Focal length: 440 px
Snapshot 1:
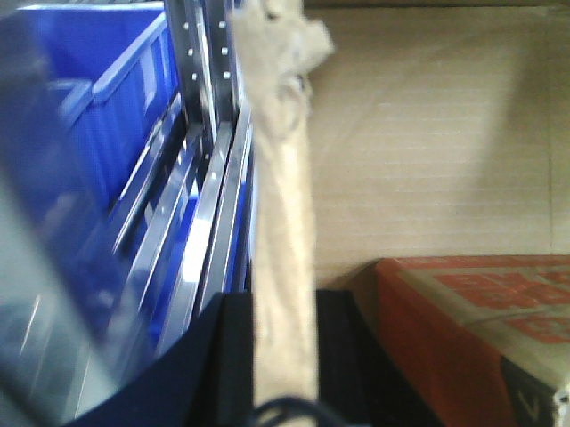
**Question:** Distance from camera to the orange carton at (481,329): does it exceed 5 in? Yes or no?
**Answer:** Yes.

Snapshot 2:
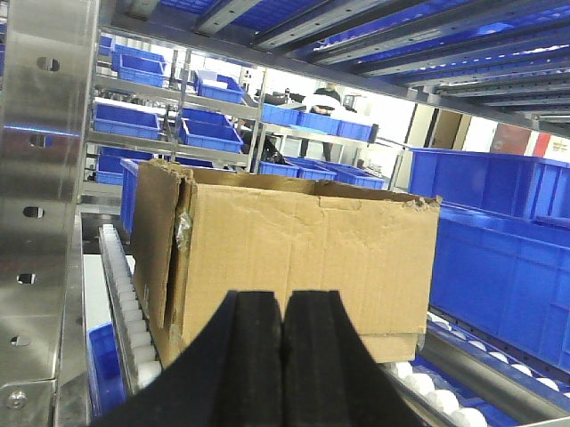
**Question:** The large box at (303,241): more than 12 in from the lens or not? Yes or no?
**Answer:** Yes.

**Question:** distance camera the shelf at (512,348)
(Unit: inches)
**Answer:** ~26.5 in.

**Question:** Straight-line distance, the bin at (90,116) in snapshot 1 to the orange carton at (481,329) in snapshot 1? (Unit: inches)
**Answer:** ~21.4 in.

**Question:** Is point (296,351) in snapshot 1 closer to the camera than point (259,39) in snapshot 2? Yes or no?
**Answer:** Yes.

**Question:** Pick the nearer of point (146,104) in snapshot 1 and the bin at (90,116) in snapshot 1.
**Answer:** The bin at (90,116) in snapshot 1.

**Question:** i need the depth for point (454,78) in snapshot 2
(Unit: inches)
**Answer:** ~38.9 in.

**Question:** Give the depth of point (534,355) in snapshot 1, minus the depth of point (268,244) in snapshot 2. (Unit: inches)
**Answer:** -12.5 in.

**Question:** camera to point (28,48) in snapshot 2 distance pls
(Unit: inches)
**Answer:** ~10.3 in.

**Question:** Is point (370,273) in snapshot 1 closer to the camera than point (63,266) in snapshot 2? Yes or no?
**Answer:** Yes.

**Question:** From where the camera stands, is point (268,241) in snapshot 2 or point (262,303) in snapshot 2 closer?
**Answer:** Point (262,303) in snapshot 2.

